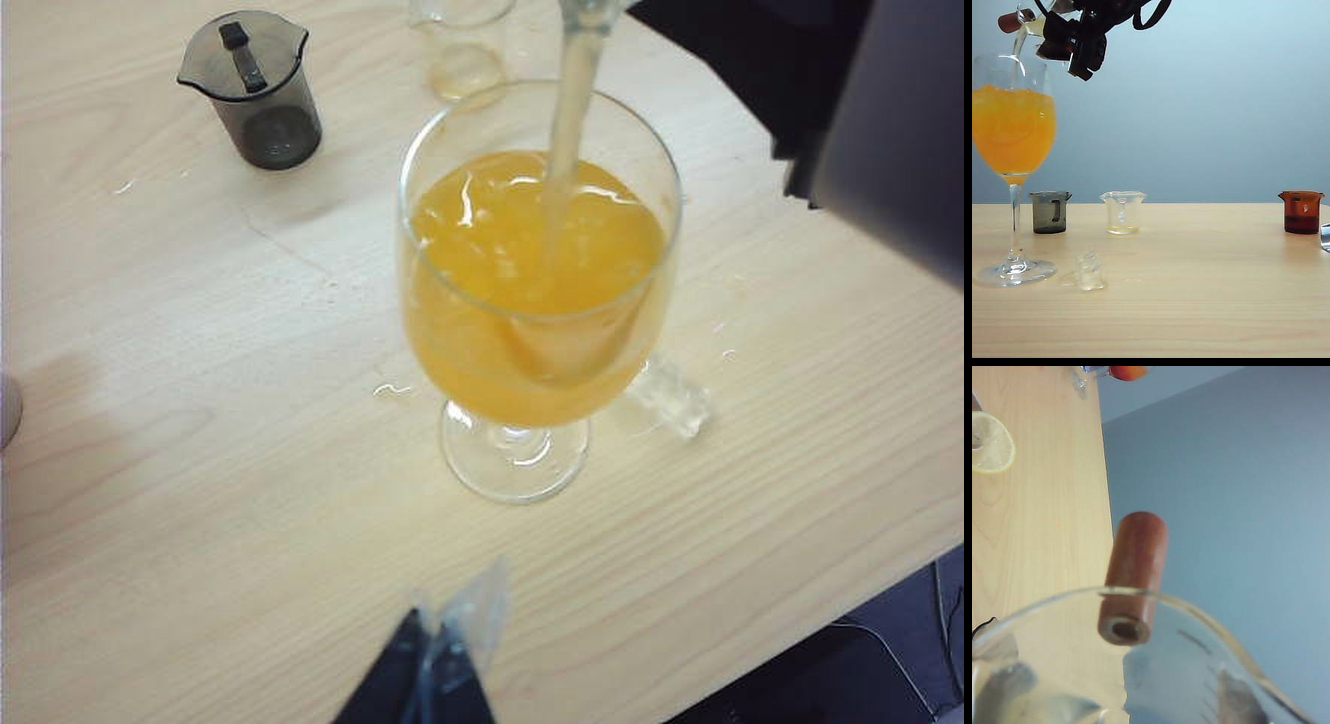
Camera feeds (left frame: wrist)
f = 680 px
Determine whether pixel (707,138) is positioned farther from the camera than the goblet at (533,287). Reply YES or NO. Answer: YES
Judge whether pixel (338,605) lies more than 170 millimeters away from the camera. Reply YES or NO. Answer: YES
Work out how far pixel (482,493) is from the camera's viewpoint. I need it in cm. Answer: About 32.8 centimeters from the camera.
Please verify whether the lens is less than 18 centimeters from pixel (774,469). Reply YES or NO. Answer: NO
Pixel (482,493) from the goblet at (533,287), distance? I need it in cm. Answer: That's roughly 17.2 centimeters.
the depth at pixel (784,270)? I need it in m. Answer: 0.371 meters or so.
